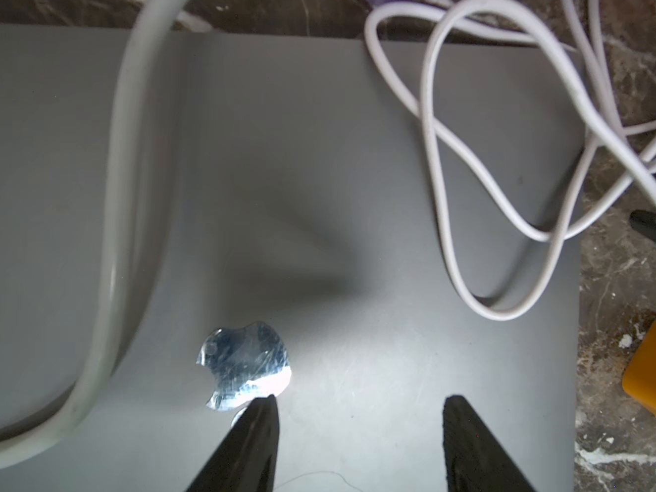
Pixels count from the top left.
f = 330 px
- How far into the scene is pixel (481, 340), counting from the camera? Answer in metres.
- about 0.14 metres
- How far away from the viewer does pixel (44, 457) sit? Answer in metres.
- about 0.12 metres
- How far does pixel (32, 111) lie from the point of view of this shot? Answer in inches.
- about 4 inches
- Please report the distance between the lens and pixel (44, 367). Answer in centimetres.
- about 11 centimetres
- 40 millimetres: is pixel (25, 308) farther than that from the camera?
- yes
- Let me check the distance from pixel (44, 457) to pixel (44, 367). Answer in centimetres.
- about 3 centimetres
